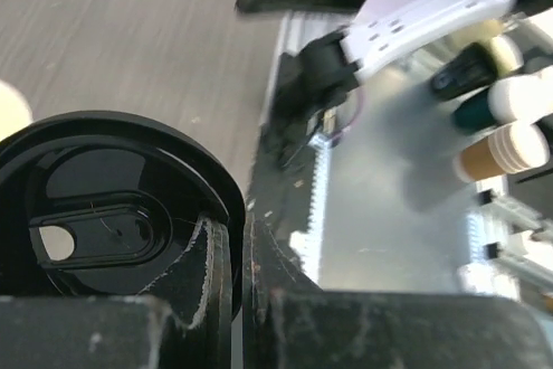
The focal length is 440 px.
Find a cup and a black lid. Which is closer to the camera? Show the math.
Cup: at (492, 157), depth ~ 80.3 cm
Black lid: at (116, 179), depth ~ 14.6 cm
Compare the depths: 14.6 < 80.3
Closer to the camera: black lid
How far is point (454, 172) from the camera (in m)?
0.86
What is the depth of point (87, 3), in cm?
58.7
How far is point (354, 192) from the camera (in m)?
0.70
